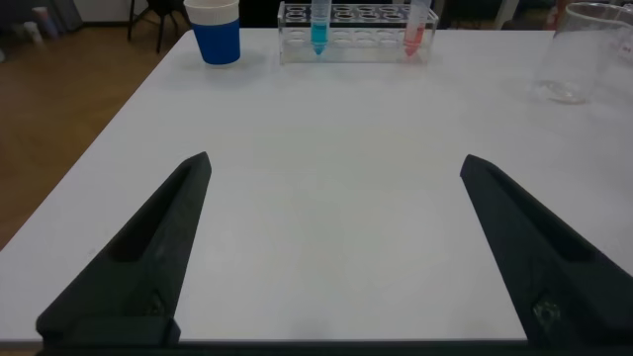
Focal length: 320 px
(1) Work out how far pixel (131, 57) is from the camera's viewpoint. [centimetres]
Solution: 222.8 cm.
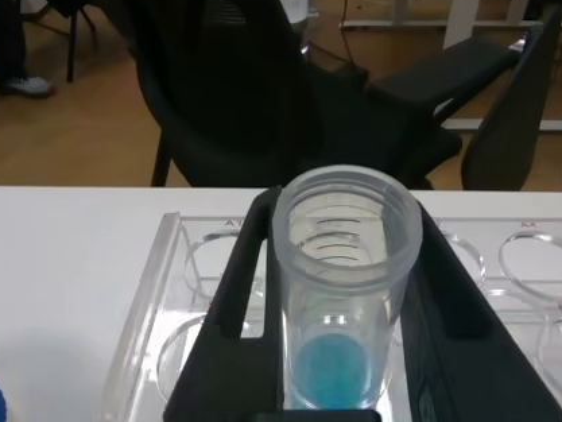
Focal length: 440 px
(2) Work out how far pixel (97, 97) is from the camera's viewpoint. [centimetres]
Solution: 181.0 cm.
